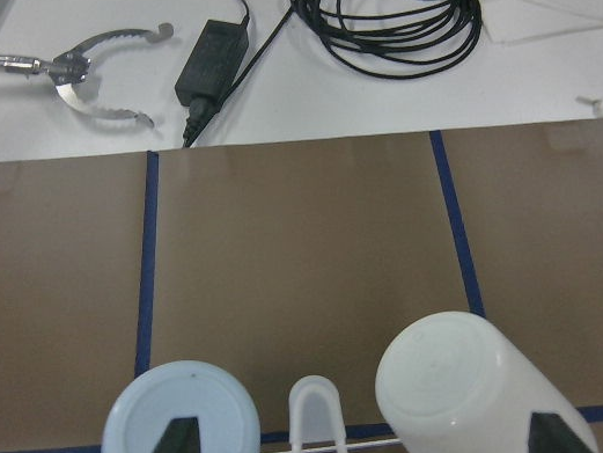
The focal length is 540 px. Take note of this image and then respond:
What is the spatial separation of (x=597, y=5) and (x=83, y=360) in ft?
2.148

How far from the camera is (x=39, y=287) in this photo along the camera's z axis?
407mm

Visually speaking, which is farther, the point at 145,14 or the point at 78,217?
the point at 145,14

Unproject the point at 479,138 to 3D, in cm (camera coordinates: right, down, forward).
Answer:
(14.9, -7.4, 44.6)

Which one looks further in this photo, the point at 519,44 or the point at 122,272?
the point at 519,44

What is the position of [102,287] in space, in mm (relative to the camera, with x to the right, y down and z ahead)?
(-147, 45, 403)

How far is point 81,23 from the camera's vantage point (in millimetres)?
653

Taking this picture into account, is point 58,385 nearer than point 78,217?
Yes

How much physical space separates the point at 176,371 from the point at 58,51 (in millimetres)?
544

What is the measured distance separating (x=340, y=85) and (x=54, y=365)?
388mm

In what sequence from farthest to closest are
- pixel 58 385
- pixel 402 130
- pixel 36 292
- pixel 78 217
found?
pixel 402 130 > pixel 78 217 > pixel 36 292 > pixel 58 385

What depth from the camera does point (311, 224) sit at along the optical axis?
1.371 feet

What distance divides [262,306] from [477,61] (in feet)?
1.254

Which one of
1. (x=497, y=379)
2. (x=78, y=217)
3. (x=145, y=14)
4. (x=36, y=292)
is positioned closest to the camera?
(x=497, y=379)

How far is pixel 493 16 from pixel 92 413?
1.889 feet

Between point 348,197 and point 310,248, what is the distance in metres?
0.054

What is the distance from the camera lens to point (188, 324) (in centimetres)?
38.6

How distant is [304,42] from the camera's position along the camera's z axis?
618 mm

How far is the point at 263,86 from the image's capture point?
58.9 cm

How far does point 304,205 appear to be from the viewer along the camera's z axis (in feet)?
1.398

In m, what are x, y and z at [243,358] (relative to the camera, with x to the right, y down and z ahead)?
(-0.040, 0.091, 0.372)

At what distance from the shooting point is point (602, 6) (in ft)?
2.022

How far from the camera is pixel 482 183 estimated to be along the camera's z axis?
0.425 metres
